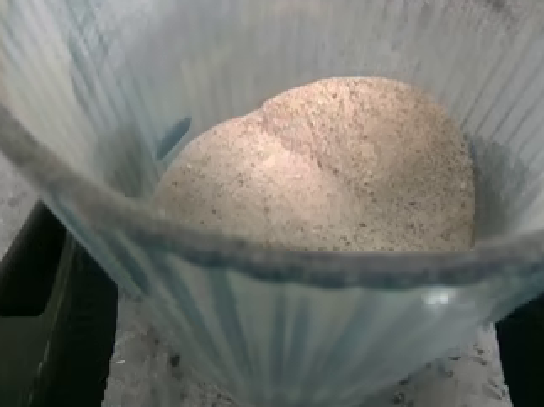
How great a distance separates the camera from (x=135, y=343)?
0.467ft

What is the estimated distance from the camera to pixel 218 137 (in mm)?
150

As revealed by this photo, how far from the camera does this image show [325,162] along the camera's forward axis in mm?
143

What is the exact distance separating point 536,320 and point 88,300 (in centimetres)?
7.2

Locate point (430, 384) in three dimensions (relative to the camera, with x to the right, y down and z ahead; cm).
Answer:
(3.9, 4.4, 13.8)

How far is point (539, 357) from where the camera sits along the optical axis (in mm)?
89

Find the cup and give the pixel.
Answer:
(344,76)

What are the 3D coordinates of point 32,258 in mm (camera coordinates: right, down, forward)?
(-39, 9, 86)

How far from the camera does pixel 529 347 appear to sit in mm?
92

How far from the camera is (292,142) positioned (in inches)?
5.78

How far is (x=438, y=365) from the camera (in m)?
0.14

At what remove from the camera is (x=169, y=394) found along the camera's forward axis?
137 mm
